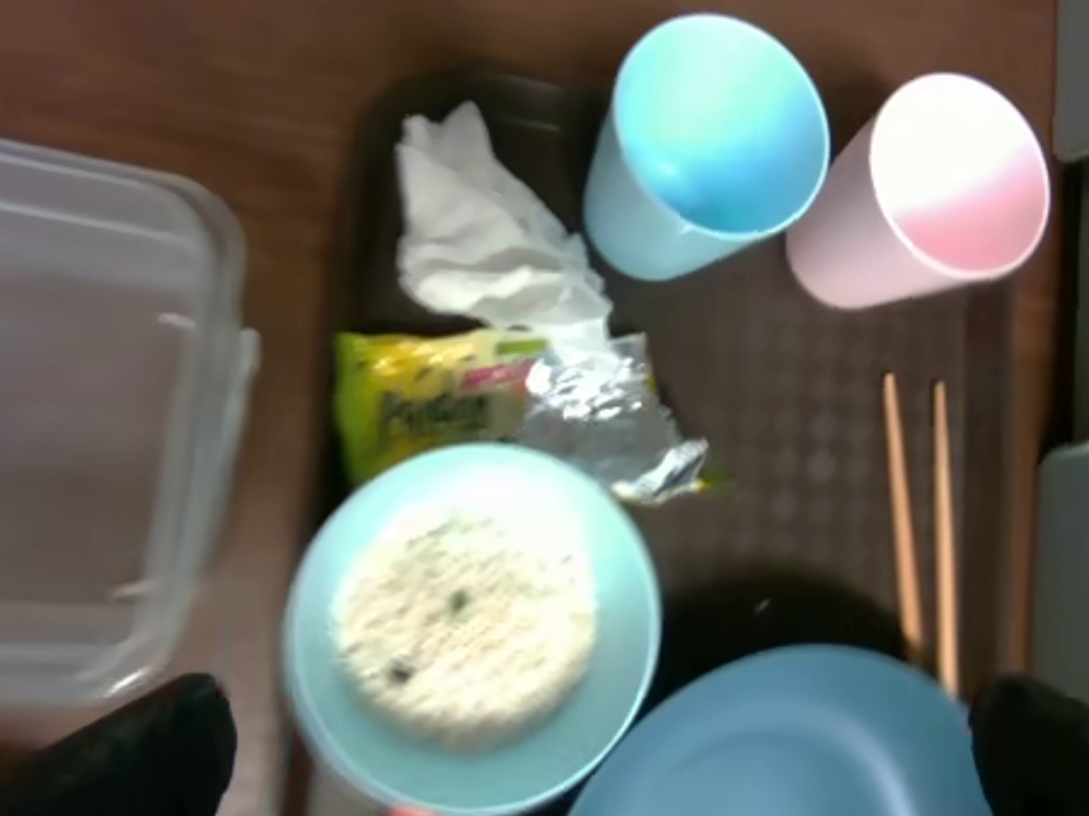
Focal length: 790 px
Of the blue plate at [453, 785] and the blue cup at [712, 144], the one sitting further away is the blue cup.
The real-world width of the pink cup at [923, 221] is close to 2.9 inches.
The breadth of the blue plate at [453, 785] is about 4.7 inches.
